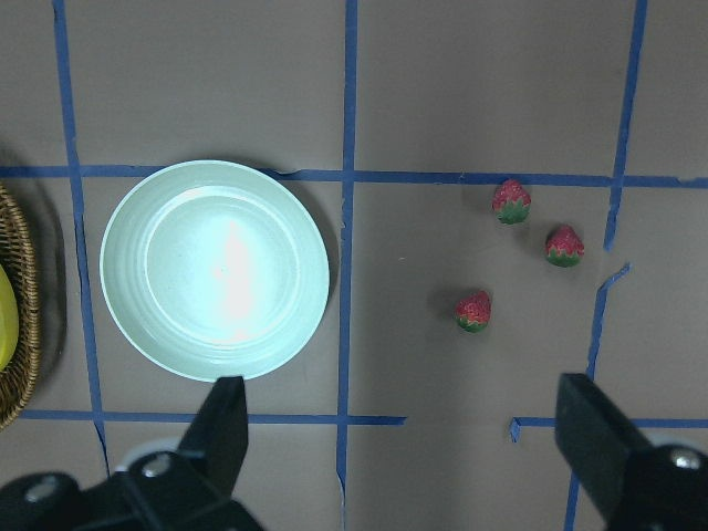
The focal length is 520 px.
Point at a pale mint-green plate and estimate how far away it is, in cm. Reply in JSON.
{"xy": [215, 270], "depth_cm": 45.9}
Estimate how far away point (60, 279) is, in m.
0.467
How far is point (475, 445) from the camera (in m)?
0.512
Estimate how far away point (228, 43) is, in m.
0.423
